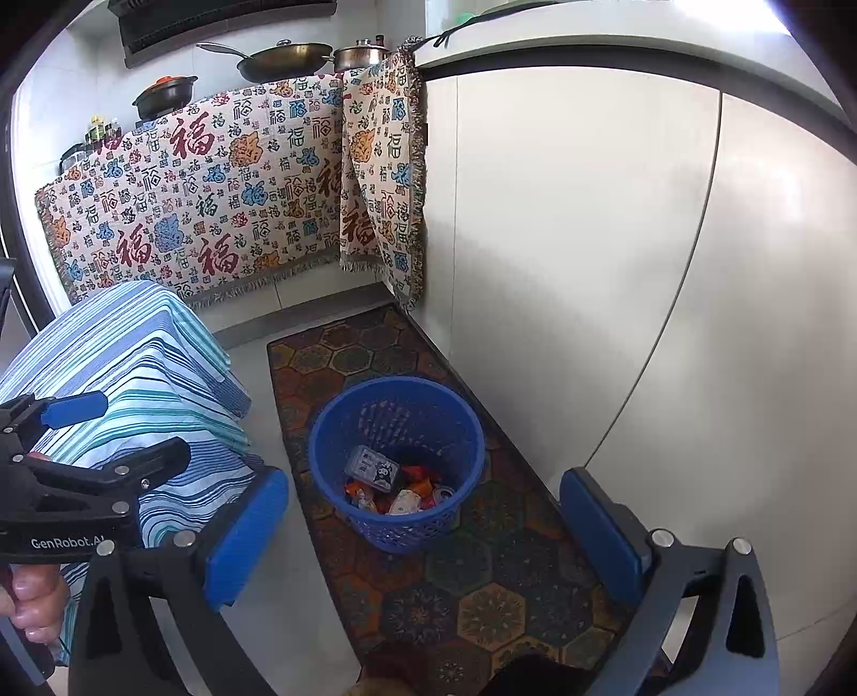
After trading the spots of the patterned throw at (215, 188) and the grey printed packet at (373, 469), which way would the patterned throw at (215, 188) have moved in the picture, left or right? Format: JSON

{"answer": "right"}

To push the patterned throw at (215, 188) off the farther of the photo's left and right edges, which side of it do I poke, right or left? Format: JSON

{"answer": "left"}

